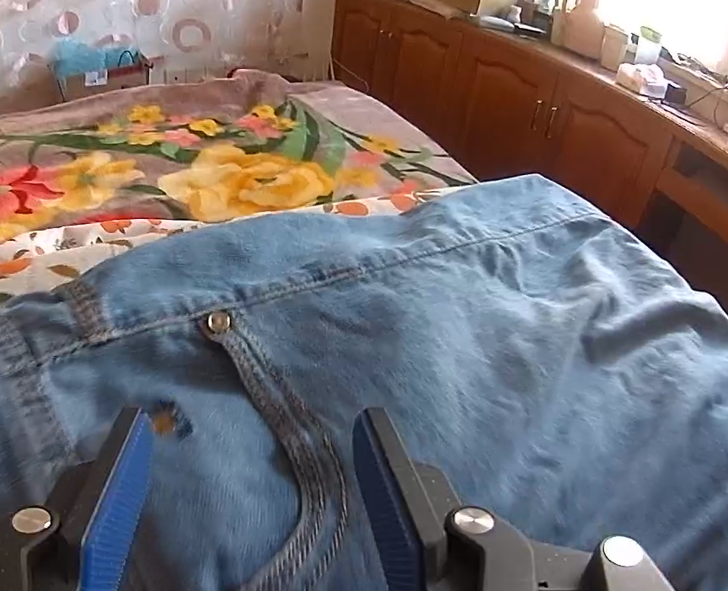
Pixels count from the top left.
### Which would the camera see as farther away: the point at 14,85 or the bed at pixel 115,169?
point at 14,85

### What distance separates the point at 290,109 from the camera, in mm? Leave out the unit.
1139

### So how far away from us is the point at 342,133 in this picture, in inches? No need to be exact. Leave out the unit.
43

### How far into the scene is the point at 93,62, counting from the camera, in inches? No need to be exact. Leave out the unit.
53

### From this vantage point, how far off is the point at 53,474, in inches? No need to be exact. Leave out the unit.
5

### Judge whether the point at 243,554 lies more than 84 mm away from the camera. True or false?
True

